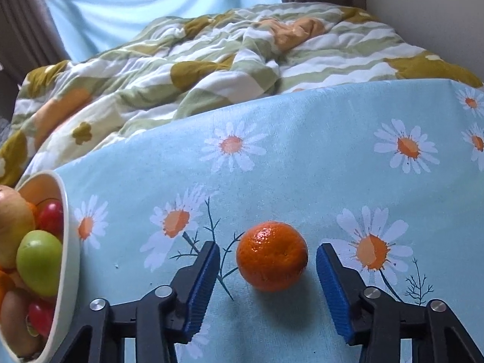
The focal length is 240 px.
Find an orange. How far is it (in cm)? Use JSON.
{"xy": [271, 251], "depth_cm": 11.0}
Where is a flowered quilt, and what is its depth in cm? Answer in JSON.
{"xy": [182, 67], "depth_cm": 51.9}
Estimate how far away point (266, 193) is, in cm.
16.2
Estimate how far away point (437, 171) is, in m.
0.156
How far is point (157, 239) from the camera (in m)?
0.151
